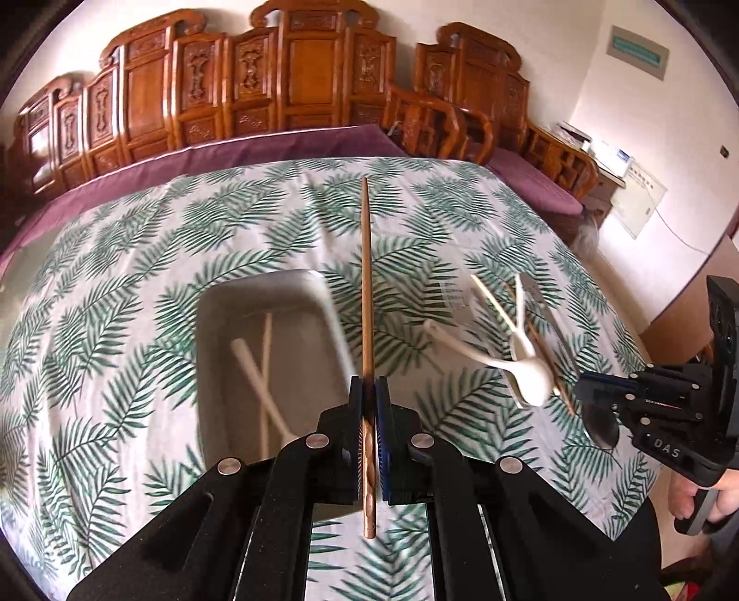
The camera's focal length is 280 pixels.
> I want to know how far the grey tray at <259, 287> is from the camera. Answer in inches.
10.1
> I want to know how far the palm-leaf cloth at <139, 287> is from the camera. Answer in inches.
11.1
> I want to know how far the dark wooden chopstick at <367, 296> is from the camera. Answer in inches.
5.9
> I want to know how far the pale chopstick at <267, 370> is from the camera. Answer in inches.
9.8
> I want to know how far point <588, 268> is from the camera. Answer in inches.
53.9
> I want to know how far point <430, 398> is from the camera. Answer in inches.
10.1
> From the camera, how far is point <251, 126>? Answer in inches.
35.1
> Is the gap between the camera and point <267, 171> smaller than 10 inches? True or false?
False.
